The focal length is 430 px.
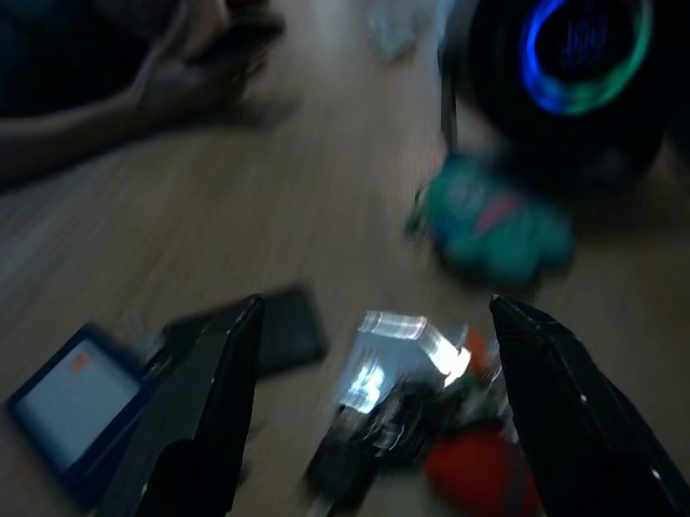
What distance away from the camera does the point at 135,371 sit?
250 millimetres

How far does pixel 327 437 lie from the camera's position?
212 millimetres

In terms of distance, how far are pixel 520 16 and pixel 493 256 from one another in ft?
0.415

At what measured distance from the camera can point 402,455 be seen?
0.199 m

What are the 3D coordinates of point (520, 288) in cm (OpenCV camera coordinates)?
(10.1, 1.6, 25.1)

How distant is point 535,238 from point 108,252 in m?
0.325

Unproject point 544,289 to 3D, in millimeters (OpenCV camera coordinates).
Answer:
(114, 17, 248)

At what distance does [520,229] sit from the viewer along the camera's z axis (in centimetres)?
25.2

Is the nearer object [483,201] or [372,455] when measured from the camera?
[372,455]

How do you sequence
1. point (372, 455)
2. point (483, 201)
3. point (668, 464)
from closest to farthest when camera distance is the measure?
1. point (668, 464)
2. point (372, 455)
3. point (483, 201)

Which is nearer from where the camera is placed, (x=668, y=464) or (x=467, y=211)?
(x=668, y=464)

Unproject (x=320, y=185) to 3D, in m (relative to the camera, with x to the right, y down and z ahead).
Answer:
(-0.021, -0.063, 0.369)

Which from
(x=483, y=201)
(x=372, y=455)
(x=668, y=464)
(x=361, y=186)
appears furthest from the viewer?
(x=361, y=186)

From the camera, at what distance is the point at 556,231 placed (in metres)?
0.252

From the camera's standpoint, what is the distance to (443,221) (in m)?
0.269

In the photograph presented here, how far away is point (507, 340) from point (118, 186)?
0.438 meters

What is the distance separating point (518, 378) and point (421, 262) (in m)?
0.191

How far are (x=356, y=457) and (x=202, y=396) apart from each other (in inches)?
6.00

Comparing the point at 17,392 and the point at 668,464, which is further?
the point at 17,392

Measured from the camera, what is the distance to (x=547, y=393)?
0.080 metres

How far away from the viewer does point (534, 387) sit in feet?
0.280

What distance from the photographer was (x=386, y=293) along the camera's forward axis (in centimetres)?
27.0

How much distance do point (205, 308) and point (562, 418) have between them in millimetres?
252
